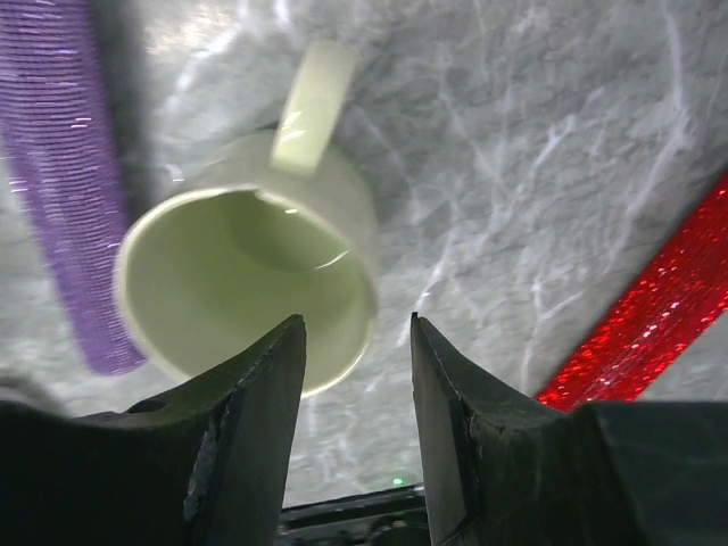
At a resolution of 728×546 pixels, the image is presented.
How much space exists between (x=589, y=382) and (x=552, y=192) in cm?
11.2

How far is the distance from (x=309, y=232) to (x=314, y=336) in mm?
60

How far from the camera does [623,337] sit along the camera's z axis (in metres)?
0.235

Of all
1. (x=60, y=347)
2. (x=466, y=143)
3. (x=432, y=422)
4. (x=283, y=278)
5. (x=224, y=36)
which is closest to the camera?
(x=432, y=422)

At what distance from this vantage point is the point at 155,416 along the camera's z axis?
0.069 metres

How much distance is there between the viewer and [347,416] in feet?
1.005

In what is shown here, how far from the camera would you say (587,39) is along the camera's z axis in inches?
7.17

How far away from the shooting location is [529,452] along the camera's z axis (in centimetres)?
4.4

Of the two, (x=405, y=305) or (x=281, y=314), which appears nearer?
(x=281, y=314)

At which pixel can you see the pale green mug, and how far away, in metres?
(250, 273), 0.226 metres

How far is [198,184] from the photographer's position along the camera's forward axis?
0.441 feet

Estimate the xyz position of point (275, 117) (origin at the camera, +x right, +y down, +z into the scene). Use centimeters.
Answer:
(-4.4, -6.9, 20.2)

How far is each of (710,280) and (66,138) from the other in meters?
0.285

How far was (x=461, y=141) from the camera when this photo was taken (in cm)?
20.6

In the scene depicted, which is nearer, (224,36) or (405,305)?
(224,36)

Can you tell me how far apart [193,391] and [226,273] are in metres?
0.134

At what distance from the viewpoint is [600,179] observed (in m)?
0.213

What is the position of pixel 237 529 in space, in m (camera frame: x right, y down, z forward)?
(-0.025, 0.048, 0.081)
